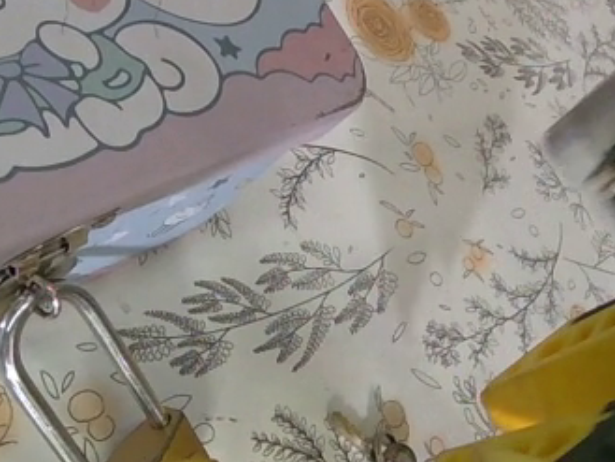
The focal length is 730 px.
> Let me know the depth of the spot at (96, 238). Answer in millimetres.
Depth: 150 millimetres.
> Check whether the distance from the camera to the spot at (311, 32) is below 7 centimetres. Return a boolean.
false
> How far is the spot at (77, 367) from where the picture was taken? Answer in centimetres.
Its depth is about 18.2 centimetres.
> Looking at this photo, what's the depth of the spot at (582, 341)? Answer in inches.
It's roughly 8.1 inches from the lens.
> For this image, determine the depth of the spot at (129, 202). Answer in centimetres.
About 12.3 centimetres from the camera.
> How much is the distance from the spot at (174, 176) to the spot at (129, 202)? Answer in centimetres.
About 1.0 centimetres, straight-line.
